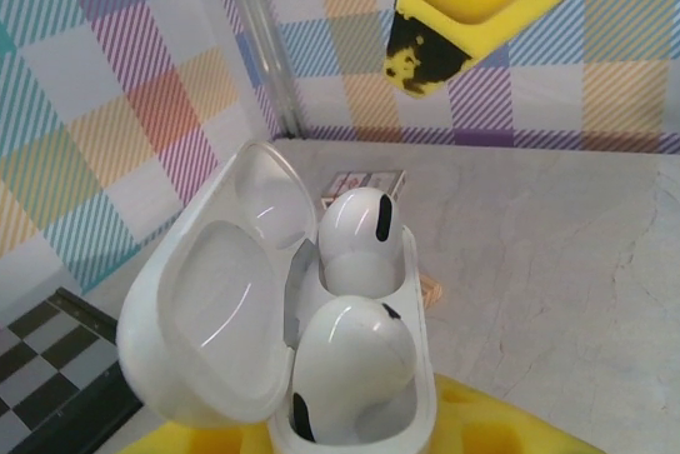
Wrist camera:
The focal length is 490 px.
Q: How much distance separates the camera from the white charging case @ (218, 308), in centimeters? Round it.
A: 6 centimeters.
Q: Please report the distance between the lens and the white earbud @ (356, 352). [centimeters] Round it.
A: 6 centimeters or so.
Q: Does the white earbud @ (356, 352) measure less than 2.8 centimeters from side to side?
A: Yes
